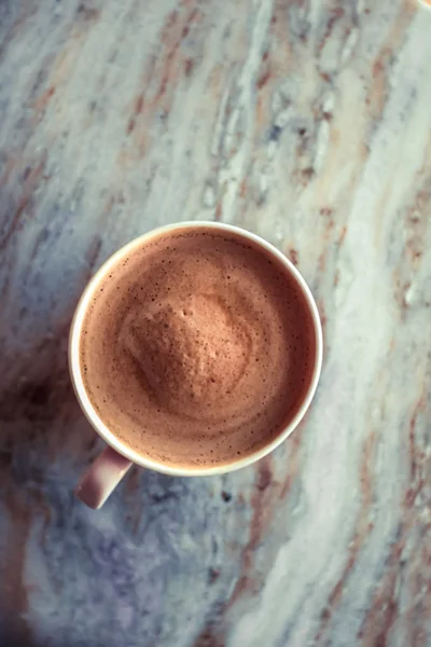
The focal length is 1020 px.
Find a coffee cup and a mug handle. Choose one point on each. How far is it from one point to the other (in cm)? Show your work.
Coffee cup: pixel (112, 436), depth ≈ 36.8 cm
Mug handle: pixel (101, 478), depth ≈ 36.6 cm
Difference across the image ≈ 1.5 cm
Depth difference = 36.8 - 36.6 = 0.2 cm
Total distance = √(difference across the image² + depth difference²) = √(1.5² + 0.2²) = 1.5 cm
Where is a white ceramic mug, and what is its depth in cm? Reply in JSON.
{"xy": [121, 451], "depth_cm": 36.4}
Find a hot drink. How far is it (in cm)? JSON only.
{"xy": [197, 348], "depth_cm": 35.6}
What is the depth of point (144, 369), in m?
0.36
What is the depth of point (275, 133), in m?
0.43
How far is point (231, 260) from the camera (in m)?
0.38
